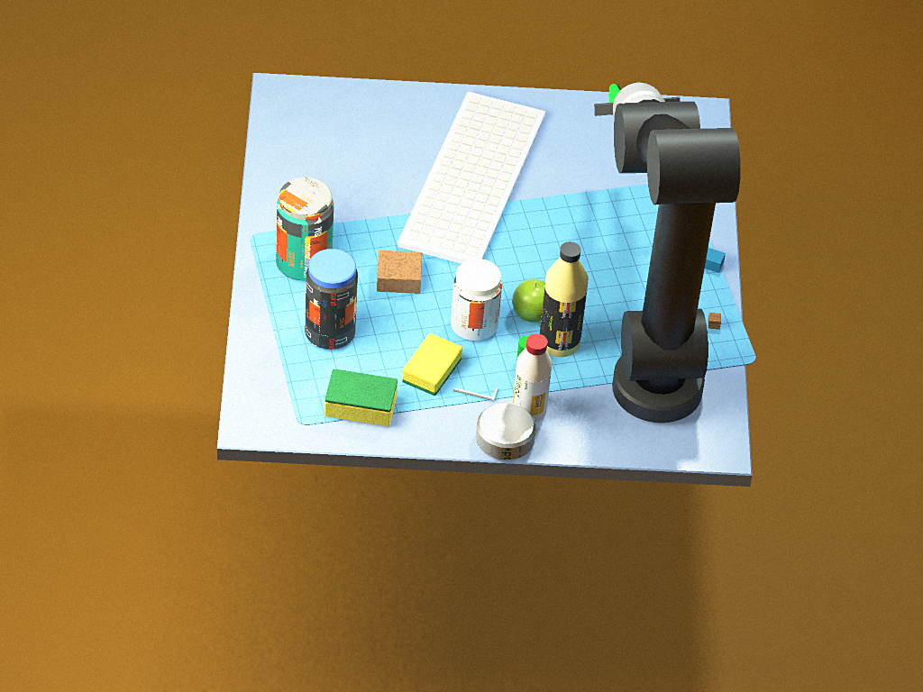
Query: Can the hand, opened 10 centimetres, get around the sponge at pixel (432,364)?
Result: yes
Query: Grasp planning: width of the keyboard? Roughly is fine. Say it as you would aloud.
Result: thirteen centimetres
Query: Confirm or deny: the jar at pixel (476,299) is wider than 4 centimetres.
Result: yes
